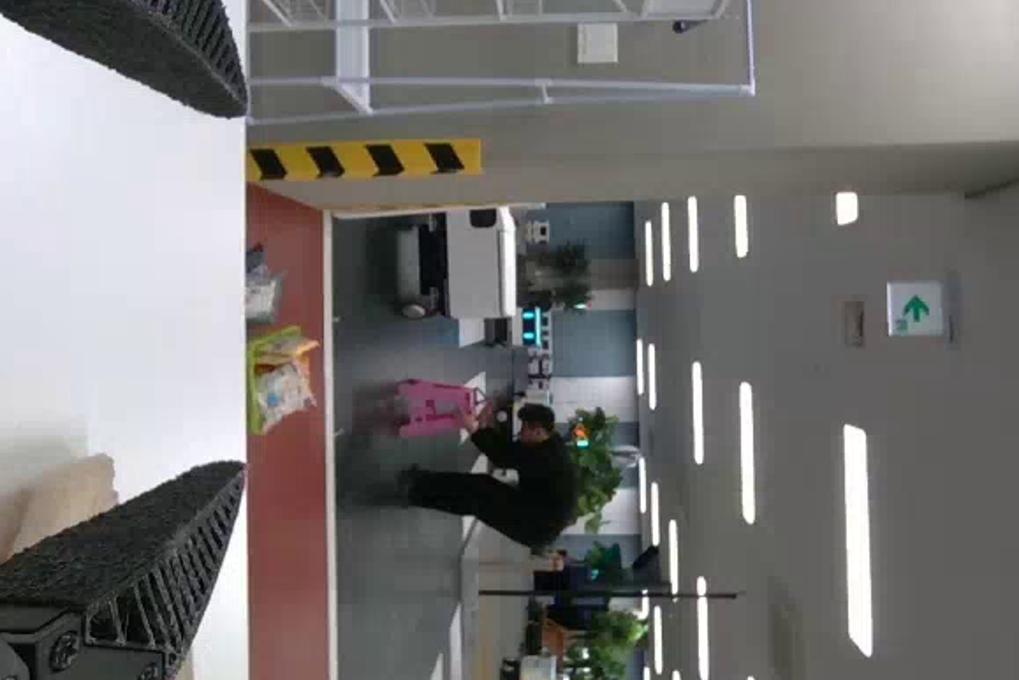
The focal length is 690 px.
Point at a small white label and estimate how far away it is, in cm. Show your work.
Position in the image: (917, 307)
Edge pixels: (887, 308), (945, 308)
Span in pixels = 945 - 887 = 58 px
Physical span ≈ 23.7 cm
Distance = focal length · physical span / span in pixels = 690 · 23.7 / 58 = 281.9 cm
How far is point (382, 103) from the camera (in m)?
2.135
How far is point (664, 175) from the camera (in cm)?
234.9
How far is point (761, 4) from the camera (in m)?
2.052
